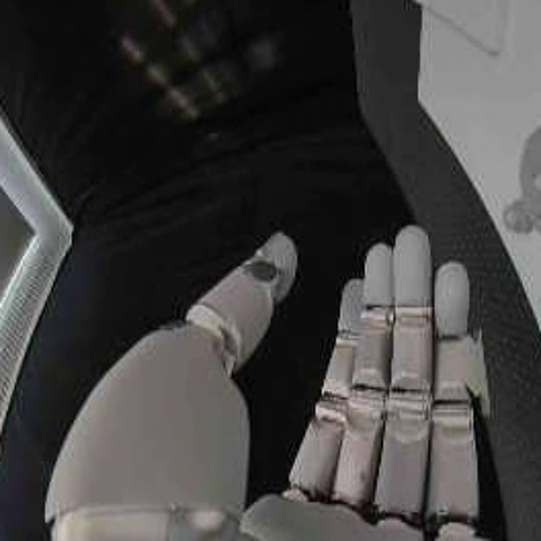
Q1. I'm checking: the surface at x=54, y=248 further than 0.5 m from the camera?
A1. Yep

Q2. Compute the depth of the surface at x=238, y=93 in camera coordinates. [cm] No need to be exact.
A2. 121 cm

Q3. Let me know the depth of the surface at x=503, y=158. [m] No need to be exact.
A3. 0.19 m

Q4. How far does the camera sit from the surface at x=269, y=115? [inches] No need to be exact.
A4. 51 in

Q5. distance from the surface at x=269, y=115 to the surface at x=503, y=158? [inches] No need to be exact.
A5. 49 in

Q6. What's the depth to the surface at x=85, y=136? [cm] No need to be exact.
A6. 119 cm

